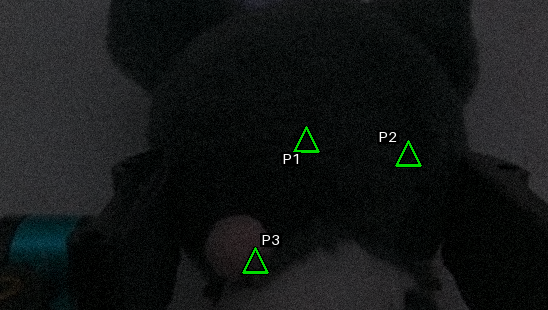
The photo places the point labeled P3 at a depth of 79mm.
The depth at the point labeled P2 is 87mm.
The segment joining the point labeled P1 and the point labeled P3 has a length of 20mm.
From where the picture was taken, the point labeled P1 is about 83mm away.
